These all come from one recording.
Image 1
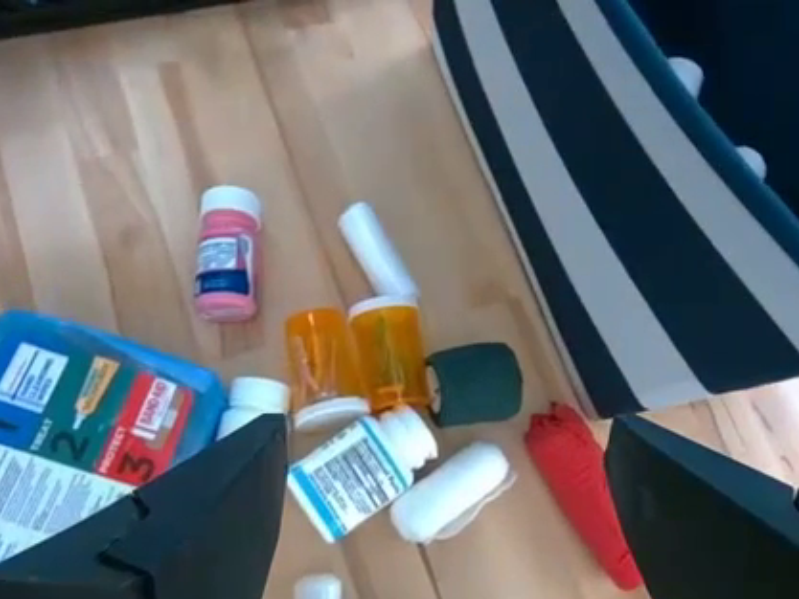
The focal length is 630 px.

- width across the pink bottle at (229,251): 4 cm
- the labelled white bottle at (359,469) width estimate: 5 cm
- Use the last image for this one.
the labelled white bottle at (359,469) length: 9 cm
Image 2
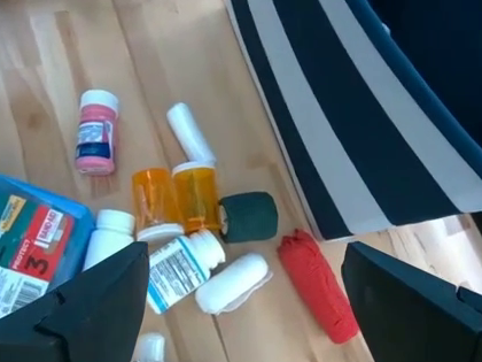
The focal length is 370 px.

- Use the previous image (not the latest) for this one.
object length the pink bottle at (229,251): 9 cm
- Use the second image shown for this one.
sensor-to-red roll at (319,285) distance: 38 cm
